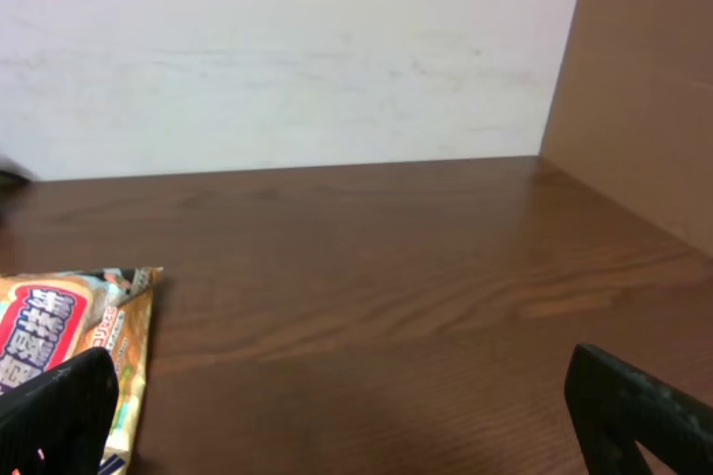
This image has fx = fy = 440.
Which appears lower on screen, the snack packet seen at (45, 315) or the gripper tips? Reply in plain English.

The gripper tips are lower in the picture.

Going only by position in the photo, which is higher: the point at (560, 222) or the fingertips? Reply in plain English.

The point at (560, 222) is higher in the photo.

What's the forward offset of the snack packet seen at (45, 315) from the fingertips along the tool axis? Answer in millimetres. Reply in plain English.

Looking down the gripper's axis, the fingertips are behind the snack packet seen at (45, 315) by 132 mm.

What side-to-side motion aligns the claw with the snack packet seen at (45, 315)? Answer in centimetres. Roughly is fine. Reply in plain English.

The side offset from the fingertips to the snack packet seen at (45, 315) works out to 16 cm left.

